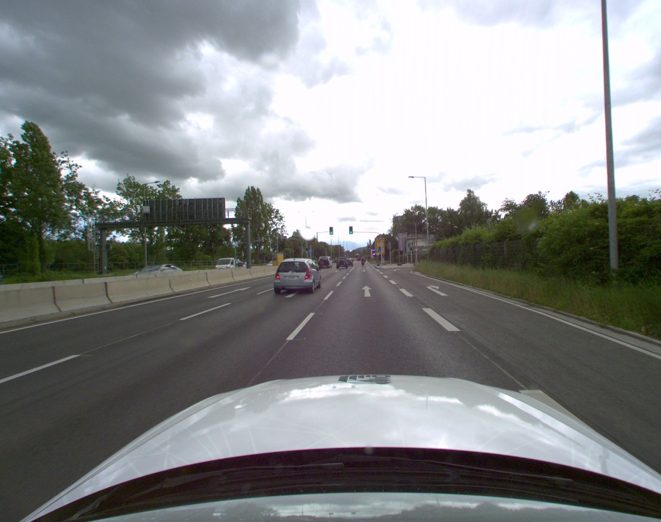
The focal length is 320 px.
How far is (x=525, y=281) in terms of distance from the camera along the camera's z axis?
11.4 meters

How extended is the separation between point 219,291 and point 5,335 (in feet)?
28.4

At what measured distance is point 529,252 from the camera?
1415 cm

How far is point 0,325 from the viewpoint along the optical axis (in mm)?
8062

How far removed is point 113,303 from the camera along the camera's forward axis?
37.9ft

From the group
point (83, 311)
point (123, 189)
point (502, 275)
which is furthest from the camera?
point (123, 189)

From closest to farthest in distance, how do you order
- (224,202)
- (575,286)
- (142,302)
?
(575,286) < (142,302) < (224,202)

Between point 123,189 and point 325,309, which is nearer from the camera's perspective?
point 325,309

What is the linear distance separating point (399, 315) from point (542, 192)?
252 feet

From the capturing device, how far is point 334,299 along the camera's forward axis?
39.2 feet

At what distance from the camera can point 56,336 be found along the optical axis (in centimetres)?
716

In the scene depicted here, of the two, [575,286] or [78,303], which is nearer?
[575,286]

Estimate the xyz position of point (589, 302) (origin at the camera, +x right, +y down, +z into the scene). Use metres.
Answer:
(6.80, 1.08, 7.70)

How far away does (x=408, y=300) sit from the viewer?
11.2 meters

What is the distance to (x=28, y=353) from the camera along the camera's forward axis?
5815 millimetres

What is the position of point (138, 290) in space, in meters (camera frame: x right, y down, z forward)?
(-7.34, 1.14, 13.18)

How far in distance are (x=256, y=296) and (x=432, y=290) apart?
25.7 ft

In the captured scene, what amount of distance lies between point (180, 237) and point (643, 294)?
6430 centimetres

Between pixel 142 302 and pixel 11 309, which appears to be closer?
pixel 11 309

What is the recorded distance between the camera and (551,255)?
10.2 meters

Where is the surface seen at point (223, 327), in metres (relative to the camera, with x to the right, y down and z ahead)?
(-2.35, 1.47, 7.42)

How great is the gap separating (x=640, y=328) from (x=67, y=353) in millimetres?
10515

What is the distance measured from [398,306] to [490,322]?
3256 mm
